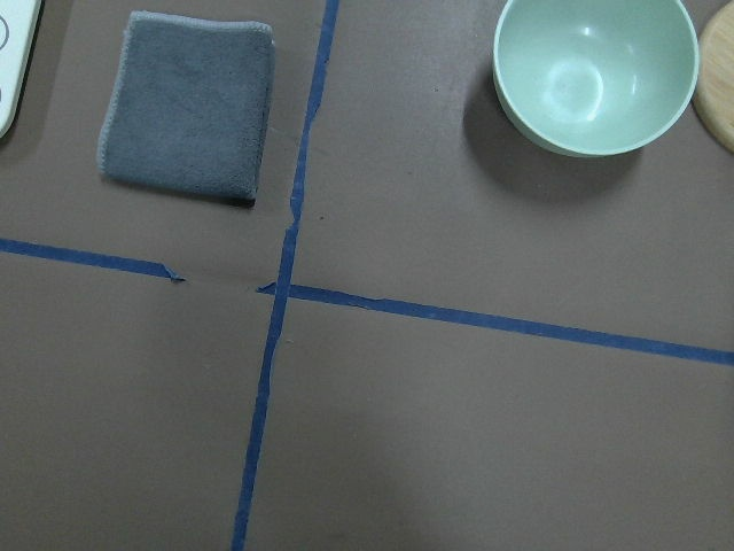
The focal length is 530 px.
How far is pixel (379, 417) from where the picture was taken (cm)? approx. 39.0 cm
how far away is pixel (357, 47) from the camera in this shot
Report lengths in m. approx. 0.404 m
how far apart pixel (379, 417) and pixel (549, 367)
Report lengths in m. approx. 0.131 m
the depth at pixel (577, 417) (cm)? approx. 38.9 cm
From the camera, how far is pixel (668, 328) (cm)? approx. 39.3 cm
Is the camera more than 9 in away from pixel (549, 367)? yes
